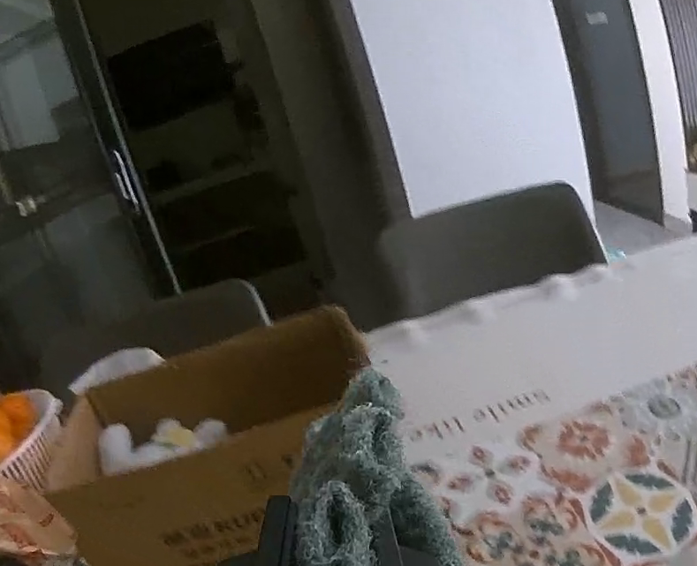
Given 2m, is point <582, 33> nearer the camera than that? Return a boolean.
false
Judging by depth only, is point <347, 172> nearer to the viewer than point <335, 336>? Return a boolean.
false
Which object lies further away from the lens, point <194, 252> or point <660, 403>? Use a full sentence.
Ranking point <194, 252> and point <660, 403> by depth, the farther comes out as point <194, 252>.
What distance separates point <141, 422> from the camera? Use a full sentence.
The depth of point <141, 422> is 0.44m.
